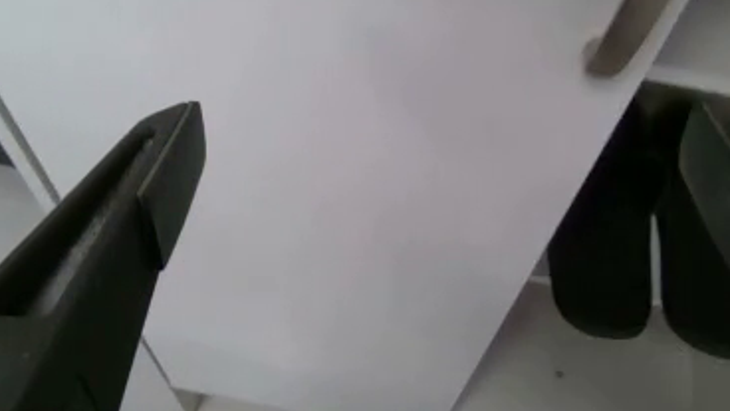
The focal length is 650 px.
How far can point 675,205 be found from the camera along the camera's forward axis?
0.472 meters

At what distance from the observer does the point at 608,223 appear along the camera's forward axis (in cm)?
47.8

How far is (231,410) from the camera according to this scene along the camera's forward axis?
2.372 feet

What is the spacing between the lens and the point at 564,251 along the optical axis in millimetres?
473
